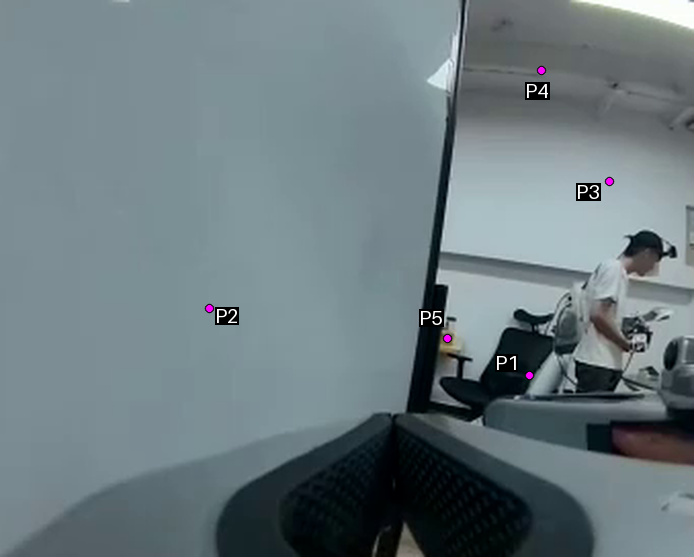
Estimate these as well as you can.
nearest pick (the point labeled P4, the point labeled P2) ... The point labeled P2
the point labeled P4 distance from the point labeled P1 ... 2.65 m
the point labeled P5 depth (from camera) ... 2.47 m
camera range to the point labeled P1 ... 2.13 m
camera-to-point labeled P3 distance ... 2.19 m
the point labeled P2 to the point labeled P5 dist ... 2.46 m
